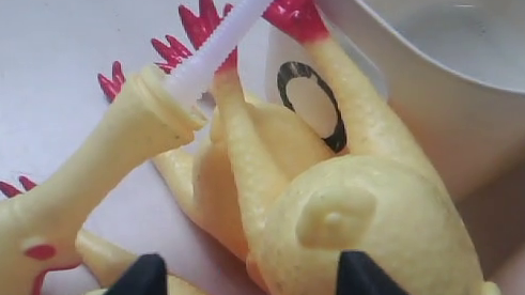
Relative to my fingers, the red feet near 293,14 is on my right.
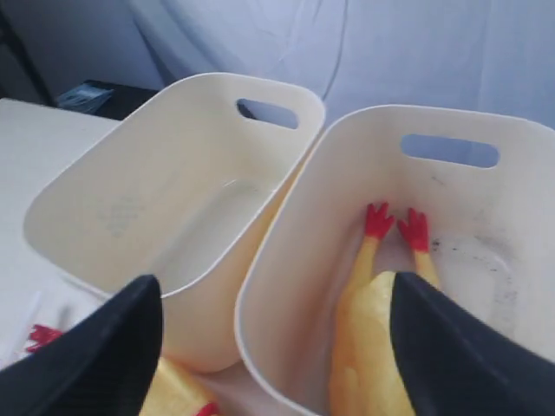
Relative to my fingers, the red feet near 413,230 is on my right.
